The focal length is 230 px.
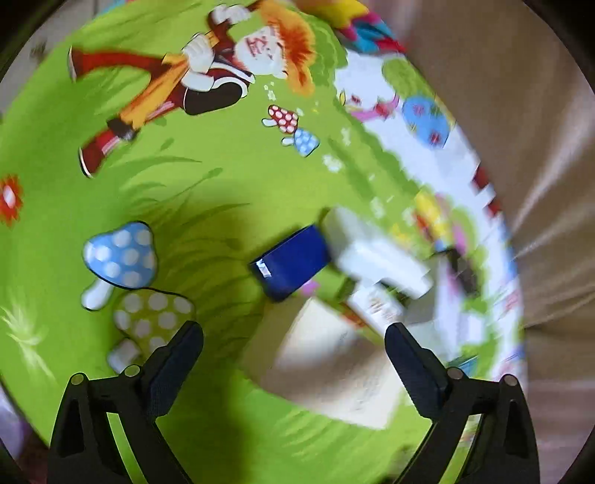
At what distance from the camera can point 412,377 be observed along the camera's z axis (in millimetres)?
77

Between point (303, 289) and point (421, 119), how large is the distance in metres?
0.350

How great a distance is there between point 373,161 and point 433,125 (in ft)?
0.618

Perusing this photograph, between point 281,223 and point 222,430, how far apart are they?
15.4cm

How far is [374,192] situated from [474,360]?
270 mm

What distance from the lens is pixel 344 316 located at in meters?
0.174

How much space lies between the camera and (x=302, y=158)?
0.189m

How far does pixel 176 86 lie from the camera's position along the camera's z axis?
12.8cm

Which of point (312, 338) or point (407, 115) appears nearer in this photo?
point (312, 338)

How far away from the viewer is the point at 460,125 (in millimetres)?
264

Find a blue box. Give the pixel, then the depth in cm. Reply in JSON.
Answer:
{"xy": [292, 261], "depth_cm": 13.7}

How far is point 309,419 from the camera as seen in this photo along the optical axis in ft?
0.470

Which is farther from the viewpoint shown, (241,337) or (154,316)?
(241,337)

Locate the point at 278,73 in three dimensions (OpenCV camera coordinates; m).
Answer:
(-0.016, -0.192, 0.182)

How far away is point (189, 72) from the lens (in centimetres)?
12.7

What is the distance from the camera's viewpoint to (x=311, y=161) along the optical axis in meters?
0.192

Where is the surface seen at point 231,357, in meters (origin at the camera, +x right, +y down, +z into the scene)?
(-0.039, 0.063, 0.132)

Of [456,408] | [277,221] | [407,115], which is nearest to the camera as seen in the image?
[456,408]
